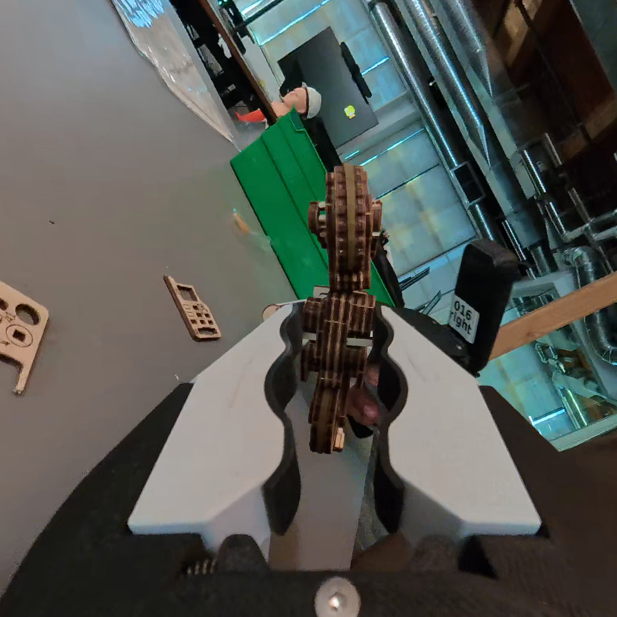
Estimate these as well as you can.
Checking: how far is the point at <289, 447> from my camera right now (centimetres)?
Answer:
~7.5 cm
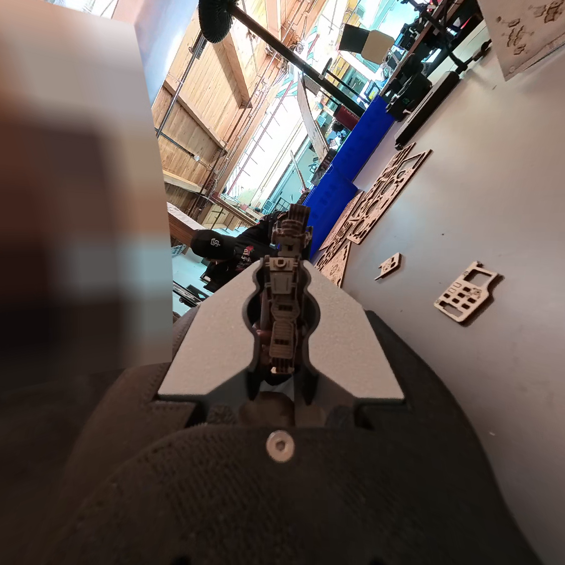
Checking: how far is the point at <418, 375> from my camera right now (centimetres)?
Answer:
~6.9 cm
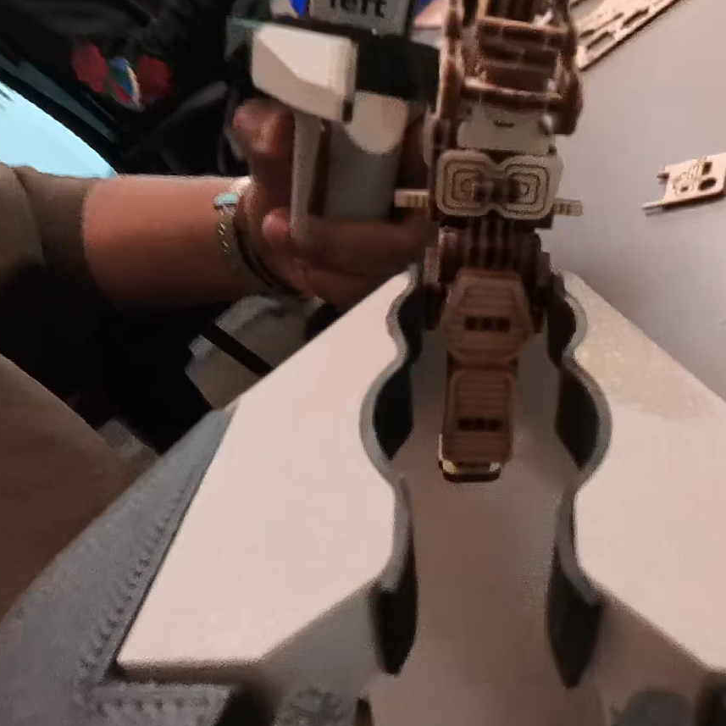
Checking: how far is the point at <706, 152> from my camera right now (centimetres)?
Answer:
~25.1 cm
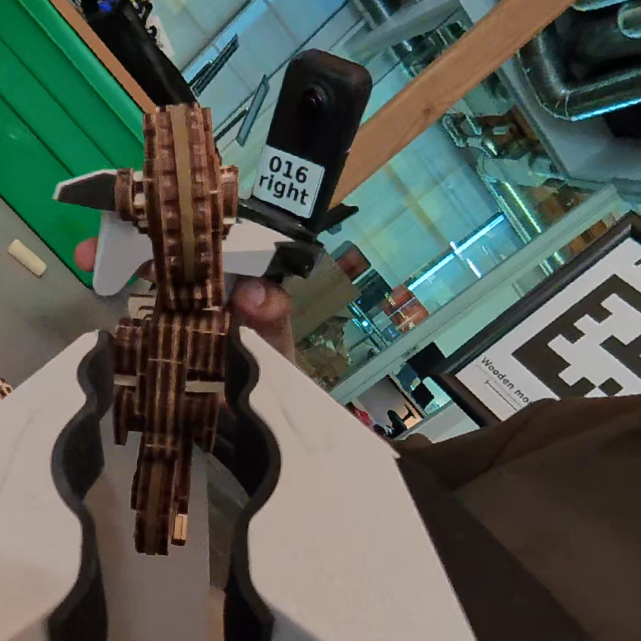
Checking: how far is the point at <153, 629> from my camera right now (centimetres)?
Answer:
~22.6 cm
